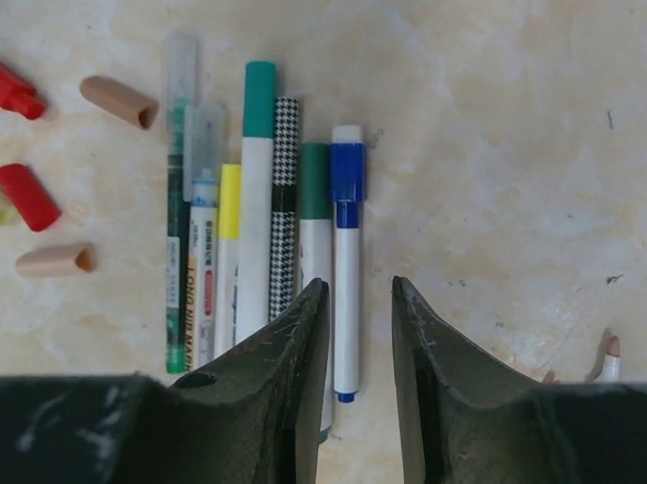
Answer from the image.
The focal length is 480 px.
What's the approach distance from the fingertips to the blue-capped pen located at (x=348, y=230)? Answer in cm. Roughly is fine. around 4 cm
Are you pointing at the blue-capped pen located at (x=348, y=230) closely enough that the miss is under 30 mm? yes
